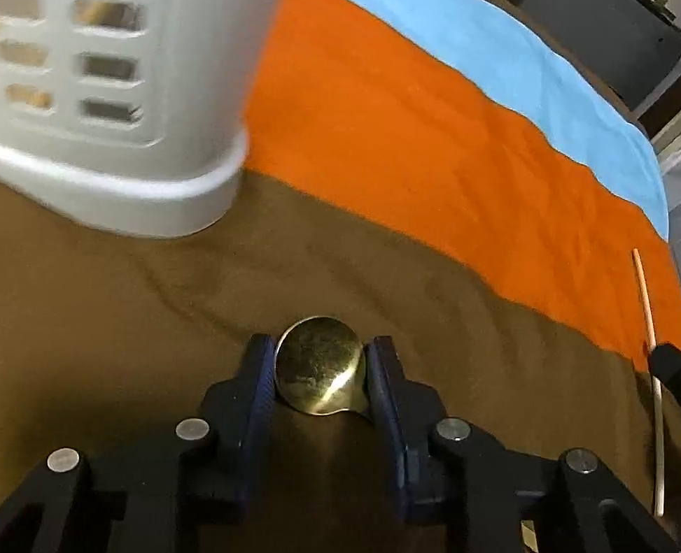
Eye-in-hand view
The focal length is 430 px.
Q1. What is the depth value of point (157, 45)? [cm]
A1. ~7.3 cm.

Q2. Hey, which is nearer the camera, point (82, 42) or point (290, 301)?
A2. Point (82, 42).

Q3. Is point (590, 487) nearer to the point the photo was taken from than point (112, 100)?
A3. Yes.

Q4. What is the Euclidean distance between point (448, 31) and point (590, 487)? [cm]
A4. ~29.4 cm.

